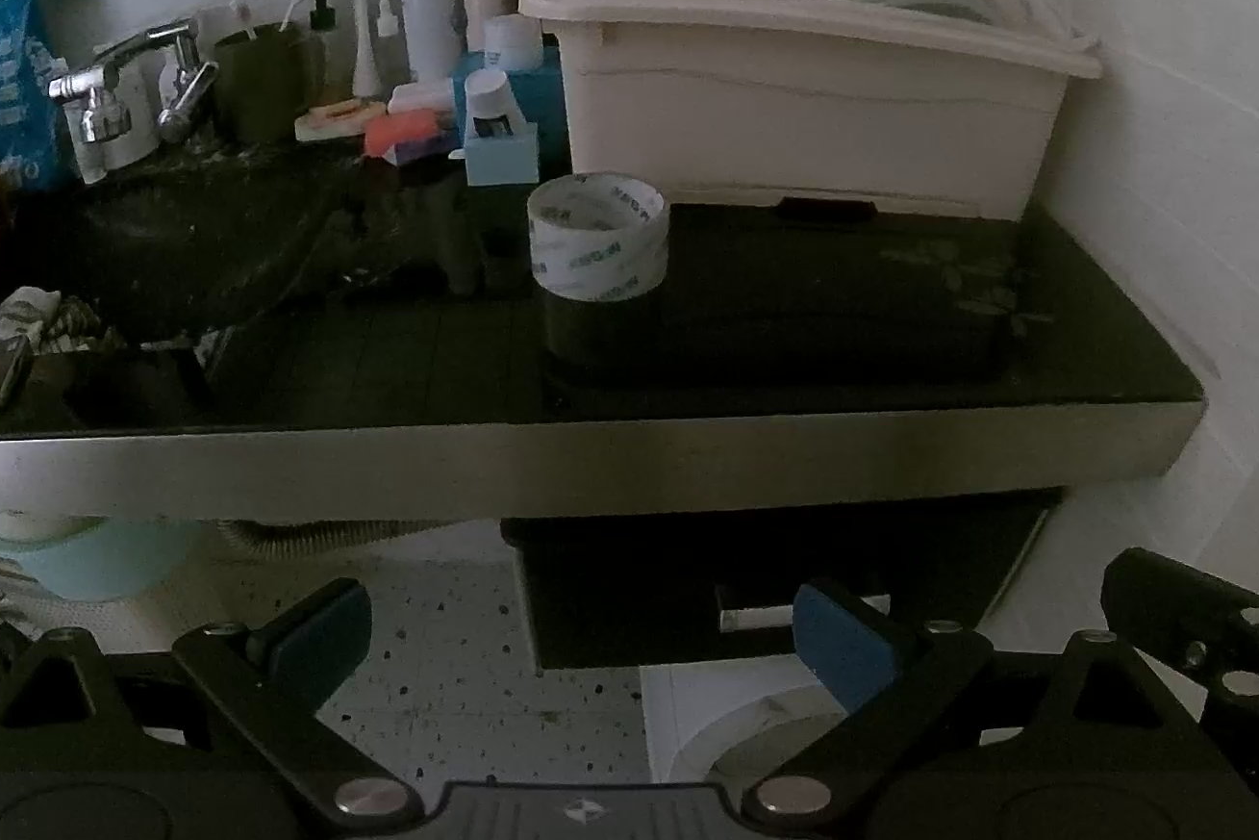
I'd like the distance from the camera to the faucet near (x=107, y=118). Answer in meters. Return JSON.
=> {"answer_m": 0.458}
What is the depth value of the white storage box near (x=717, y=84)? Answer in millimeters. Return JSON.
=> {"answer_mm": 423}
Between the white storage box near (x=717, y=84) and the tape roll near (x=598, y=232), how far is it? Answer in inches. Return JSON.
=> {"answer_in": 5.8}
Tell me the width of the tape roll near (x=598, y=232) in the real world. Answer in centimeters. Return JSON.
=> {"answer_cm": 7.7}
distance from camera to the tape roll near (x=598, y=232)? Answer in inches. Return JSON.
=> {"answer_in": 14.8}
